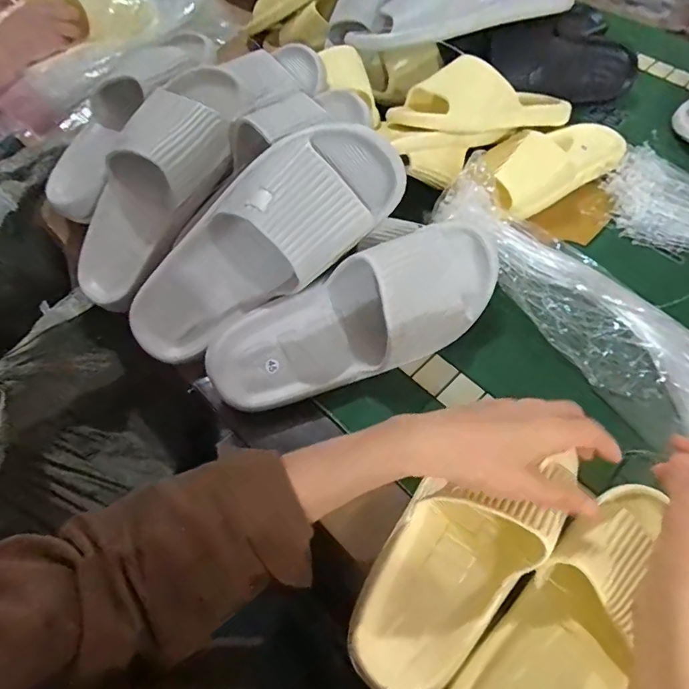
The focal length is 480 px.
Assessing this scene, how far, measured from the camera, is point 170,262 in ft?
1.458

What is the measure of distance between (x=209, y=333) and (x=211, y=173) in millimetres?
165

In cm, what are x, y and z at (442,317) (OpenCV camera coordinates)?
(9.1, -2.5, 44.1)

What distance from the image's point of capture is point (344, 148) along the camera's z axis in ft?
1.413

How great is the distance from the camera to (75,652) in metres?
0.249

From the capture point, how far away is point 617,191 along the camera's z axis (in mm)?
592

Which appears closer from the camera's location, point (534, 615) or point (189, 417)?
point (534, 615)

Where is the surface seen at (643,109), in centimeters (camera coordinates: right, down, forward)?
(44.9, -35.3, 71.8)

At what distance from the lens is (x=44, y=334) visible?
1.638 feet

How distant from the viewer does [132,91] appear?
53.0 cm

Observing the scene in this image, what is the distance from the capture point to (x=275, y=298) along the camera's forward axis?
0.445 m

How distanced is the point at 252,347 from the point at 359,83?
38.9 centimetres

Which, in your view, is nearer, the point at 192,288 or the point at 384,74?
the point at 192,288

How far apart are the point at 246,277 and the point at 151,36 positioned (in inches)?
26.19

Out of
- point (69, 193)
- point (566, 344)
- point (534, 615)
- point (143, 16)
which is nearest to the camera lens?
point (534, 615)

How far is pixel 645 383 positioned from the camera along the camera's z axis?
1.478 ft

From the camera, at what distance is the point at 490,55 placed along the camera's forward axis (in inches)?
26.67

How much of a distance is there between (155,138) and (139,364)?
0.894 ft

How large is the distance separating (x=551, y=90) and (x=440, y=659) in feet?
2.379

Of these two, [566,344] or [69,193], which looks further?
[69,193]

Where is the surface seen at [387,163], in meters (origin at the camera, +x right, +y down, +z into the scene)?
(0.039, -0.164, 0.432)

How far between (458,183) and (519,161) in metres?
0.107

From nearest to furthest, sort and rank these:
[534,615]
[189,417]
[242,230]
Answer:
[534,615] < [242,230] < [189,417]
